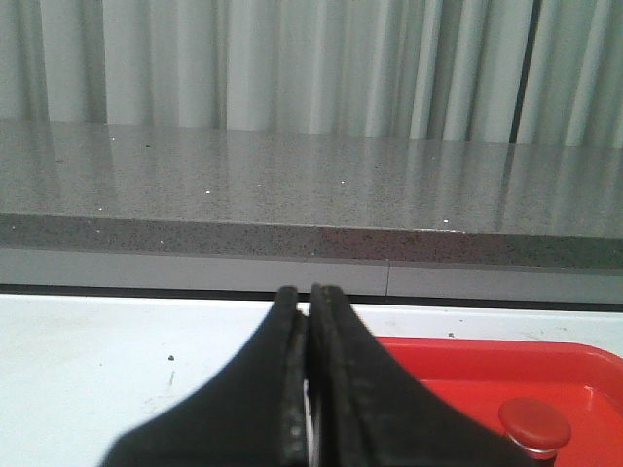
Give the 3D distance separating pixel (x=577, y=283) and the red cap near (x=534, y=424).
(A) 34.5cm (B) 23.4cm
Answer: (A) 34.5cm
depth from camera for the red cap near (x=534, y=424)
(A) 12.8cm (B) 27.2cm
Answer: (B) 27.2cm
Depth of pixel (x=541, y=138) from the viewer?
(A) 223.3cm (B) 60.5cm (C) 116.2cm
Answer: (C) 116.2cm
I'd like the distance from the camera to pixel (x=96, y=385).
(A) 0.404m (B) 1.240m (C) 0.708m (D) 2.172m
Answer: (A) 0.404m
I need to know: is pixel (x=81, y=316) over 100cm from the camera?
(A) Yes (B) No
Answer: (B) No
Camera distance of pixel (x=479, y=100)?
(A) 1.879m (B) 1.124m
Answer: (B) 1.124m
